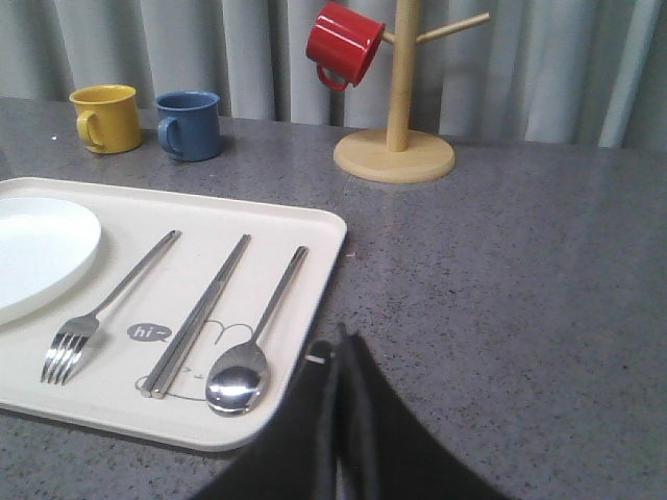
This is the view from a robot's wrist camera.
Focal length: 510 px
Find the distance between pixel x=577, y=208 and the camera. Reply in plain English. From the viewpoint of this photo, pixel x=577, y=208 is 52.7 centimetres away.
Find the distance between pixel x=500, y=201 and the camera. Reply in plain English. From the viewpoint of this photo, pixel x=500, y=201 is 53.9 centimetres away.
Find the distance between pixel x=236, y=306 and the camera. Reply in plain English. From the viewpoint of this photo, pixel x=236, y=306 is 39.0 centimetres away.
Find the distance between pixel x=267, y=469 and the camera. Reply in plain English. From the viewpoint of this photo, pixel x=267, y=469 is 6.7 centimetres away.
